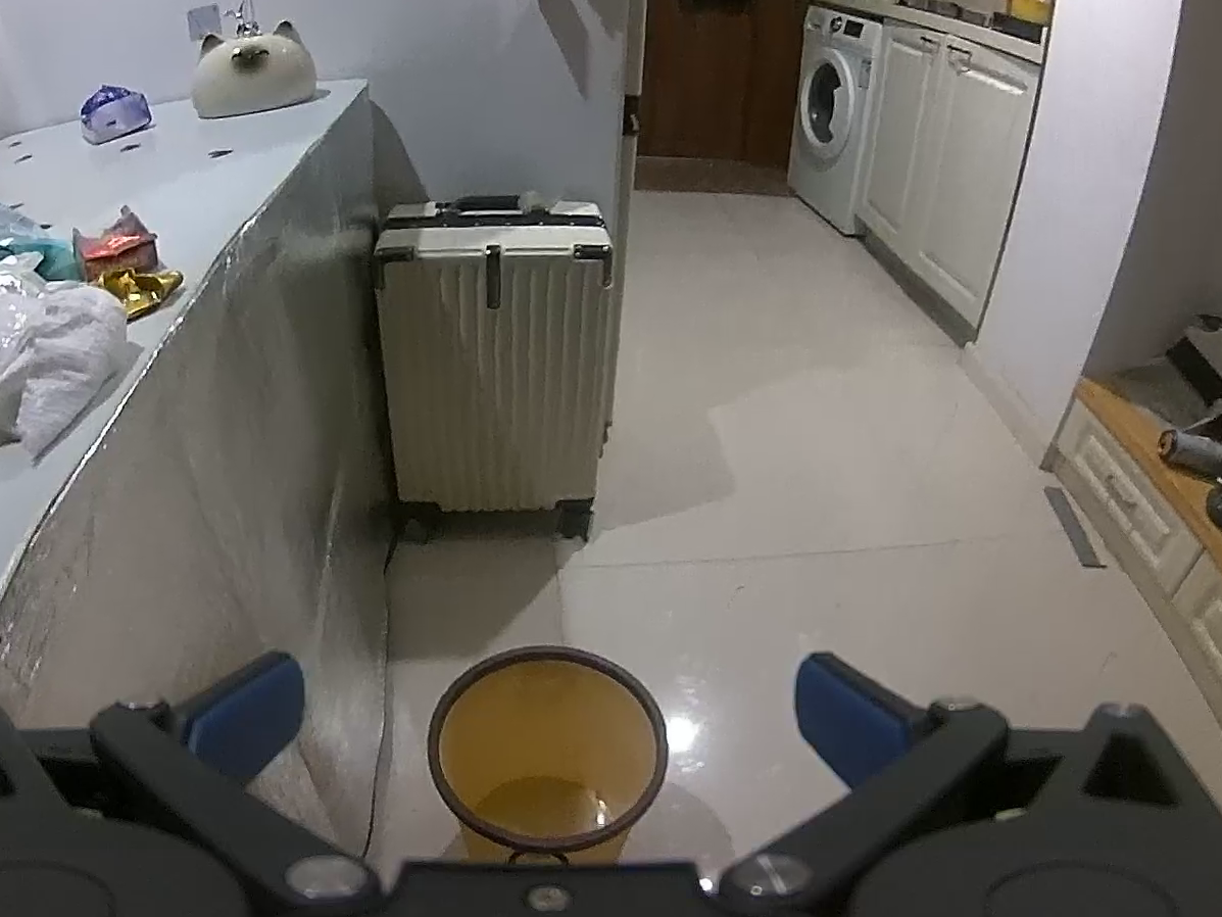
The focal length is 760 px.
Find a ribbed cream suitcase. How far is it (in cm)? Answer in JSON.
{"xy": [490, 290], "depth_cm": 106.3}
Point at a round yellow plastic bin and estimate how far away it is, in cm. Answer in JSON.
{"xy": [547, 752], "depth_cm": 94.3}
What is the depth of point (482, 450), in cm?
124.5
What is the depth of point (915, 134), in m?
2.035
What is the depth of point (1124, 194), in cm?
117.6
